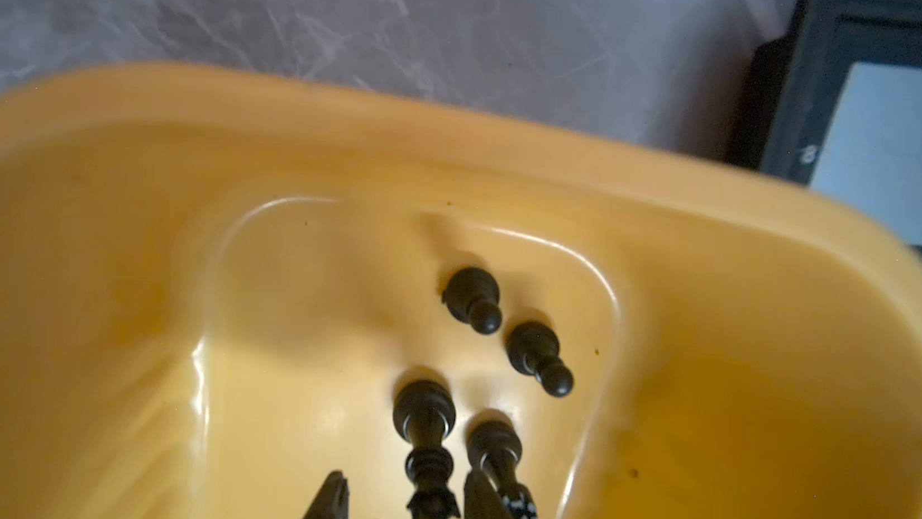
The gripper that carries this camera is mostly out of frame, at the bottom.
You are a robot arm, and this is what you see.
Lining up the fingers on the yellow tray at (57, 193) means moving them 51mm left and 73mm up.
